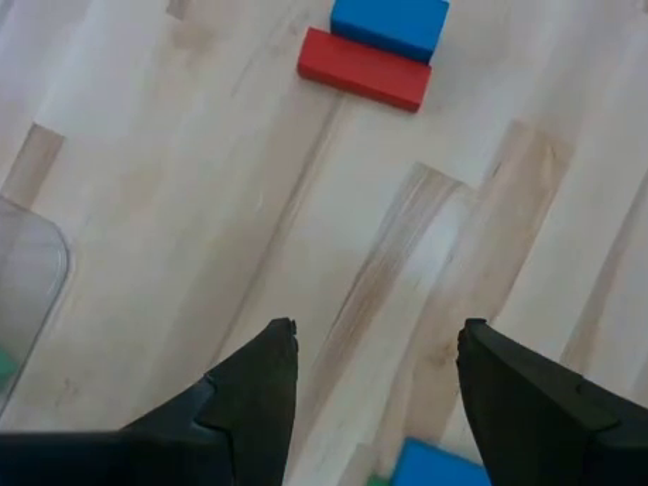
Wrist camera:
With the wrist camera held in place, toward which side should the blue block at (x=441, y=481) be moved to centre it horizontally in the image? Left
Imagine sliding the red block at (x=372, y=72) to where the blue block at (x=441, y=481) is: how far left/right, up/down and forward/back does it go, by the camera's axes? Right by 3.9cm, down by 23.2cm, back by 0.2cm
